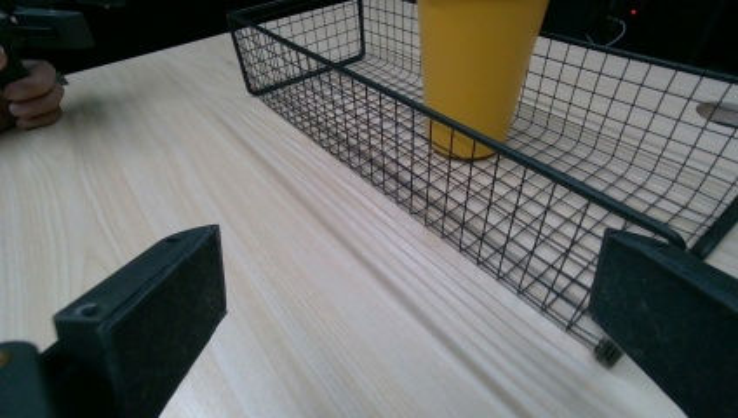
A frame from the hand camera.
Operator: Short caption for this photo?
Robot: Yellow cup in a black wire basket
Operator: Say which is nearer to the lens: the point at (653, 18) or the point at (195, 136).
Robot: The point at (195, 136).
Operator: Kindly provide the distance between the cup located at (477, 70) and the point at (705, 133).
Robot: 20.7 cm.
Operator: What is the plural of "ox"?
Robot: Oxen
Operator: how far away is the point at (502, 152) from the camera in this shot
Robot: 14.9 cm.
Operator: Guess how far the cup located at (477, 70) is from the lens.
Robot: 22.2 cm.
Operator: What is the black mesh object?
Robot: A wire basket
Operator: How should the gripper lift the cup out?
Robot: Grip it gently by its sides and raise it straight up until it clears the wire mesh.
